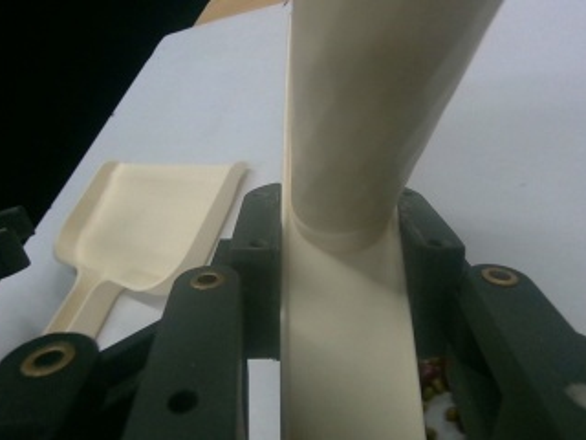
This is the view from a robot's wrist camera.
[request] How far does the spot at (403, 371) lie from the point of view of this shot in cm?
[reply] 7.3 cm
[request] Need to know if the spot at (231, 222) is further from the camera than the brush handle at (372, 110). Yes or no?
[reply] yes
[request] Of the dustpan at (147, 224) and the spot at (541, 242), which sits deeper in the scene?
[reply] the dustpan at (147, 224)
